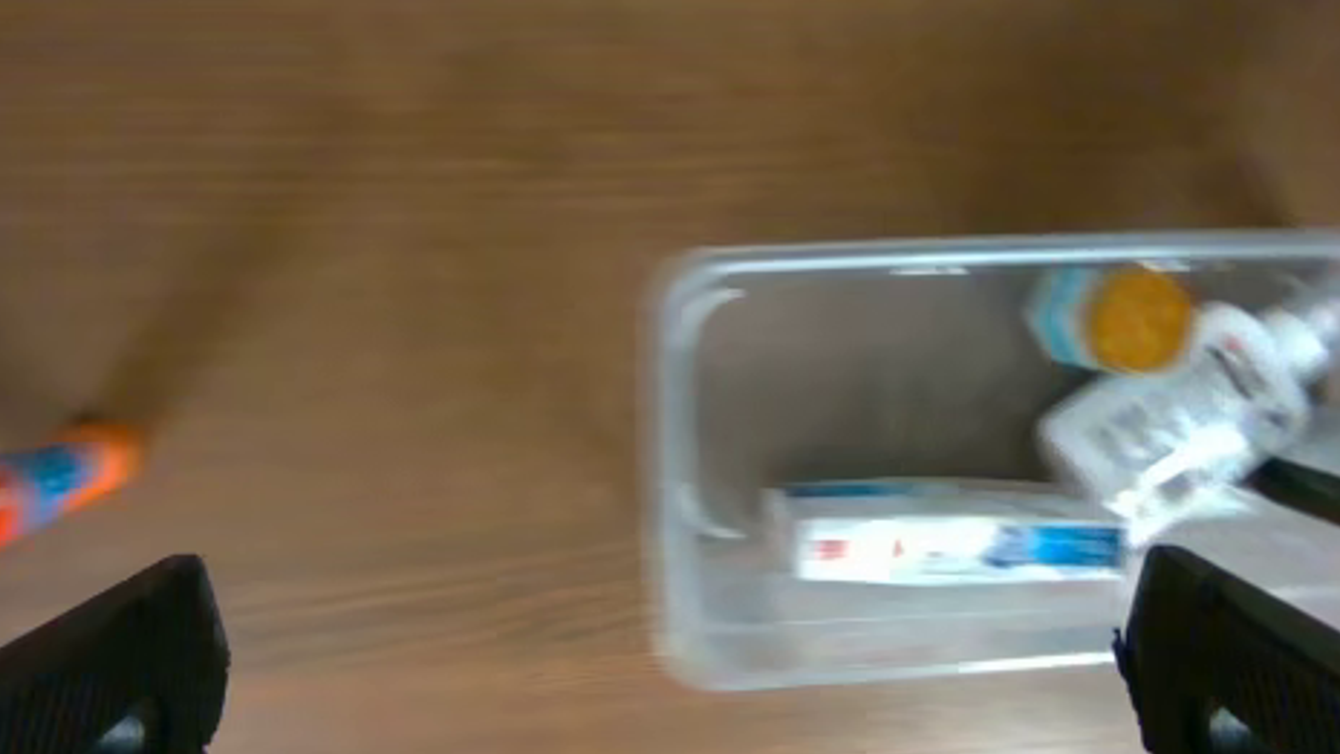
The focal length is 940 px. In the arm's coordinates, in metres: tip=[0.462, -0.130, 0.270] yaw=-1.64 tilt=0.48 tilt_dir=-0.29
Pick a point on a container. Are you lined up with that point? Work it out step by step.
Container: at (850, 365)
Spot straight below the gripper: (597, 364)
Offset right in the image ≈ 0.102 m
Offset up in the image ≈ 0.000 m
Image right, in the arm's axes = (cos(yaw), sin(yaw)) = (cos(-1.64), sin(-1.64)) = (-0.069, -0.998)
Image up, in the arm's axes = (-sin(yaw), cos(yaw)) = (0.998, -0.069)
Move = offset right × image right + offset up × image up = 0.102 × (-0.069, -0.998) + 0.000 × (0.998, -0.069) = (-0.007, -0.102) m
Target = tip + move = (0.462, -0.130) + (-0.007, -0.102) = (0.455, -0.232) m
Distance to move = √((-0.007)² + (-0.102)²) = 0.102 m
Lined up (within 0.02 m)? 0.102 ≥ 0.02, so no
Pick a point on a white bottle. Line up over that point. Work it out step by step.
White bottle: at (1153, 440)
Spot straight below the gripper: (597, 364)
Offset right in the image ≈ 0.213 m
Offset up in the image ≈ -0.025 m
Image right, in the arm's axes = (cos(yaw), sin(yaw)) = (cos(-1.64), sin(-1.64)) = (-0.069, -0.998)
Image up, in the arm's axes = (-sin(yaw), cos(yaw)) = (0.998, -0.069)
Move = offset right × image right + offset up × image up = 0.213 × (-0.069, -0.998) + (-0.025) × (0.998, -0.069) = (-0.040, -0.211) m
Target = tip + move = (0.462, -0.130) + (-0.040, -0.211) = (0.422, -0.341) m
Distance to move = √((-0.040)² + (-0.211)²) = 0.215 m
Lined up before moving (within 0.02 m)? 0.215 ≥ 0.02, so no
